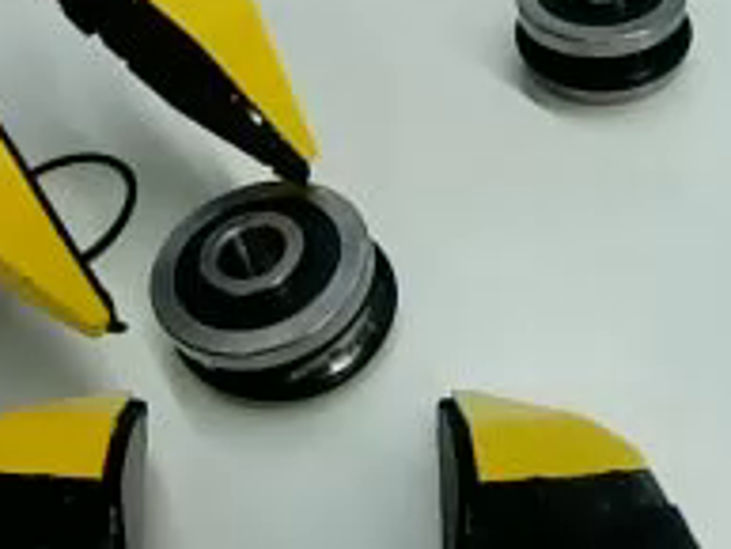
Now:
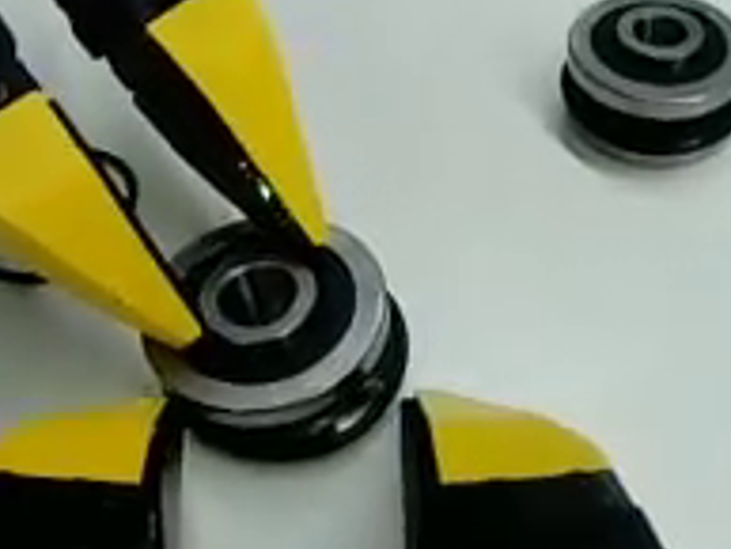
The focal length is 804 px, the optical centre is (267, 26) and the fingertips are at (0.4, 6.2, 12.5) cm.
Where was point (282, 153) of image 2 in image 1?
[271, 90]
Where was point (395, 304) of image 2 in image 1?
[380, 249]
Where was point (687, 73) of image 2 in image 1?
[630, 12]
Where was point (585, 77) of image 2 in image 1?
[535, 28]
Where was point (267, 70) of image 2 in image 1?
[249, 19]
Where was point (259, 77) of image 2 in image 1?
[243, 25]
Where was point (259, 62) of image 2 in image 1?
[241, 13]
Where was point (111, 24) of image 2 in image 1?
out of view
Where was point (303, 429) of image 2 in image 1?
[296, 369]
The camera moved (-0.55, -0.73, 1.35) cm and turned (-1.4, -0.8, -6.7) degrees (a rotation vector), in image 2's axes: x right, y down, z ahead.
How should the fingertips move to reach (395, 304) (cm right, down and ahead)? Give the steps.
Match in image 1: (380, 249)
Lens distortion: too large to triangulate
Depth by eye ≈ 13.1 cm
Right of the camera ≈ 2.2 cm
Down from the camera ≈ 4.8 cm
From the fingertips = (right, down, depth) - fingertips = (2.2, 4.8, 13.1) - (0.4, 6.2, 12.5) = (1.8, -1.4, 0.6) cm
Would closing now pinch that exact spot? maybe
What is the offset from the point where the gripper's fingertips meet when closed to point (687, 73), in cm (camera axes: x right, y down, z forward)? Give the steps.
Match in image 1: (630, 12)
Lens distortion: too large to triangulate
Depth by eye ≈ 14.9 cm
Right of the camera ≈ 8.6 cm
Down from the camera ≈ 1.0 cm
From the fingertips = (right, down, depth) - fingertips = (8.6, 1.0, 14.9) - (0.4, 6.2, 12.5) = (8.2, -5.2, 2.4) cm
Would closing now pinch that exact spot? no
